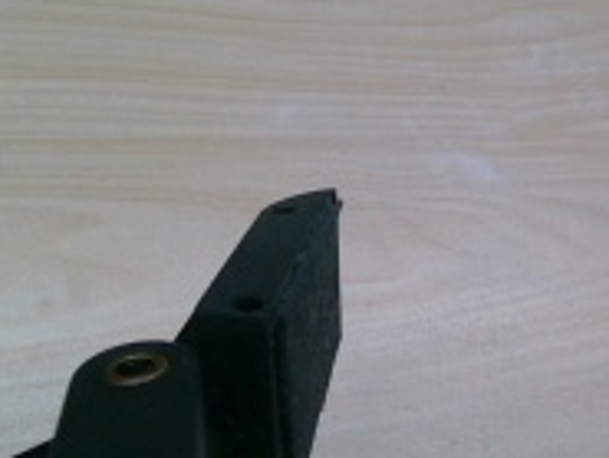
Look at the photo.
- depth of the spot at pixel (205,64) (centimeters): 26.8
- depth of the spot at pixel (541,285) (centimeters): 22.5
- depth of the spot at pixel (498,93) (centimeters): 28.1
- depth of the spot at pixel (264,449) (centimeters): 8.3
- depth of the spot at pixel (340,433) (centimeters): 18.9
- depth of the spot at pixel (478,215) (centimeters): 24.0
